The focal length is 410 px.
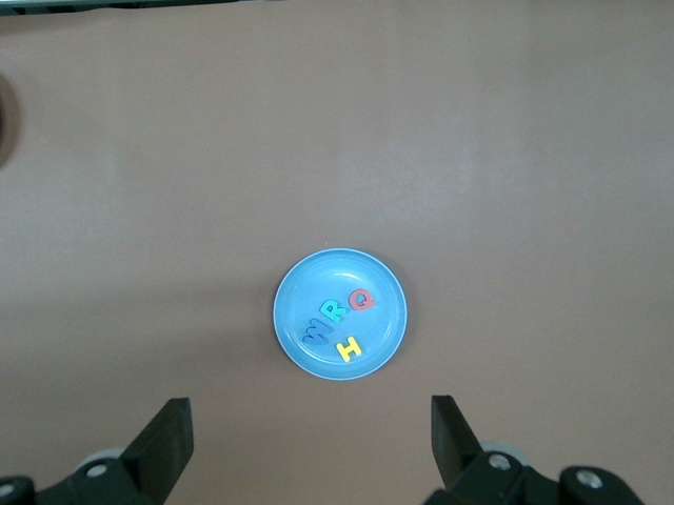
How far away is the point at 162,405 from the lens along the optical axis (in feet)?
2.100

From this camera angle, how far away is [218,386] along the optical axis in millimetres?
637

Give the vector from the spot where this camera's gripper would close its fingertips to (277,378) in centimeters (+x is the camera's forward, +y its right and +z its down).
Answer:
(47.2, -8.6, 13.4)

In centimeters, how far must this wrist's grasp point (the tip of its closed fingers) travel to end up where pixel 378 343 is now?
47.0

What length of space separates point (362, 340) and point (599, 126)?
0.481 metres

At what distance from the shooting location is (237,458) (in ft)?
2.109

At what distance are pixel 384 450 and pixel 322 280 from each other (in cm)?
28.8

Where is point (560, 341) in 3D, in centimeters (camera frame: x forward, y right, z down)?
(62.5, 34.2, 13.5)

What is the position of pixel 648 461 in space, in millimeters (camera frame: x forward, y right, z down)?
(632, 482, 324)

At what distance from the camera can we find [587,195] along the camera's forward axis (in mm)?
612

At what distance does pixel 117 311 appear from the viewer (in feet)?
2.076

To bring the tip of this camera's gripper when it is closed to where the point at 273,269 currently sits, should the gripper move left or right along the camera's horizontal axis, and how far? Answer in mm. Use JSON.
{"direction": "left", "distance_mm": 91}

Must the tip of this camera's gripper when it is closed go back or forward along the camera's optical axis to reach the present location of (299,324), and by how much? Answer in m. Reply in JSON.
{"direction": "forward", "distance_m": 0.459}

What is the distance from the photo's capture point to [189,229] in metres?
0.625

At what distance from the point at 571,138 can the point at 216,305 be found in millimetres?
596

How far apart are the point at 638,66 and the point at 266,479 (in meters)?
0.850

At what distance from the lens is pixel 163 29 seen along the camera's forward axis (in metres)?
0.610

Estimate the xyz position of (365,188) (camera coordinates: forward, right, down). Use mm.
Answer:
(617, 40, -99)

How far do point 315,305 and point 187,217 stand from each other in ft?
0.780

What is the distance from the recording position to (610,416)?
62.9 centimetres

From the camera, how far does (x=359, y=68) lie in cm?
60.8

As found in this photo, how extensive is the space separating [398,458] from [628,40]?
72.2 centimetres
